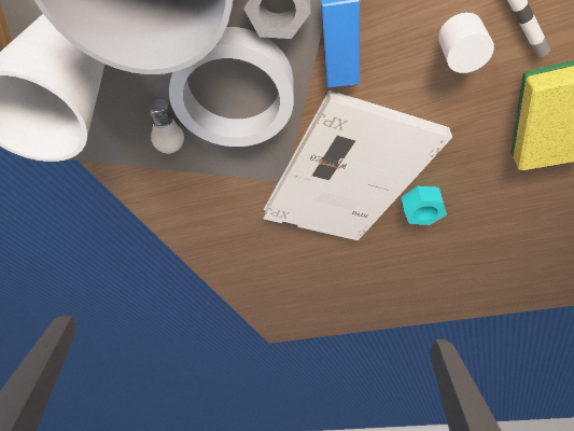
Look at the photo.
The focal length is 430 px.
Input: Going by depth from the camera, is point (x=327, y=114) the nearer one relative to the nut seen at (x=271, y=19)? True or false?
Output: false
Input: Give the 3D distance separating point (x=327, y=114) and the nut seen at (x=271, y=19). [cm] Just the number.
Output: 9.3
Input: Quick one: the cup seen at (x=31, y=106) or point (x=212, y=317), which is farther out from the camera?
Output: point (x=212, y=317)
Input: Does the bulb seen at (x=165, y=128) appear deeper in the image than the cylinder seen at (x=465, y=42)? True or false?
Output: true
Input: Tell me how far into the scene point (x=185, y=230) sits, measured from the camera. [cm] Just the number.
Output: 51.5
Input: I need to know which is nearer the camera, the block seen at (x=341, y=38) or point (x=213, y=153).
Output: block seen at (x=341, y=38)
